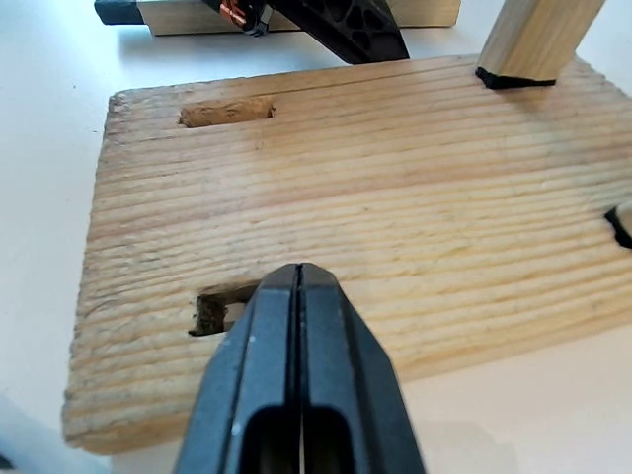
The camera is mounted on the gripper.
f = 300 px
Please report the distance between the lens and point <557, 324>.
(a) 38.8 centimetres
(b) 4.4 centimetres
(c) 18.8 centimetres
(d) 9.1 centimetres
d

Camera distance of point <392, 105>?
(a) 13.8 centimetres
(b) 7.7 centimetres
a

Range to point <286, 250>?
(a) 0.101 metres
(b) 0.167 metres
a

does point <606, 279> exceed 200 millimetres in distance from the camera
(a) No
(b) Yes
a

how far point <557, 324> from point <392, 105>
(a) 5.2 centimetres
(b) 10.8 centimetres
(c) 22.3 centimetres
b

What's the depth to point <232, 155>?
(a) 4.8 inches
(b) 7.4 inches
a

